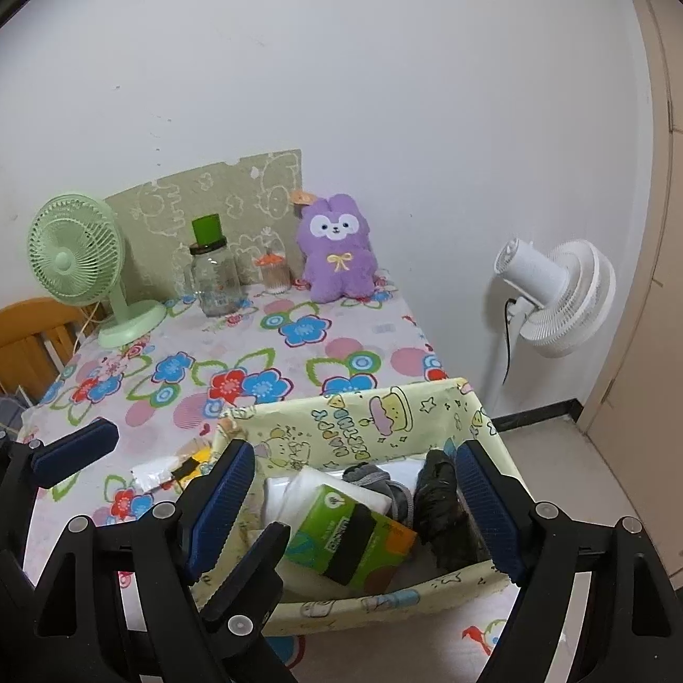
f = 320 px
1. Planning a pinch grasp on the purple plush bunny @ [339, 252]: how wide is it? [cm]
About 13 cm across.
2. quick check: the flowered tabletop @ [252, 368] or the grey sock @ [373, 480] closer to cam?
The grey sock, by the look of it.
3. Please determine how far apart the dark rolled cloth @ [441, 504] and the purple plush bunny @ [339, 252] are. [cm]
It's about 47 cm.
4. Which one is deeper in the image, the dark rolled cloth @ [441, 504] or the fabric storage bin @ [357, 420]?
The fabric storage bin lies farther out.
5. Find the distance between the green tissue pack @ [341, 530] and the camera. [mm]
Somewhere near 173 mm.
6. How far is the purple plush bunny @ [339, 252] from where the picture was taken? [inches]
It's 22 in away.
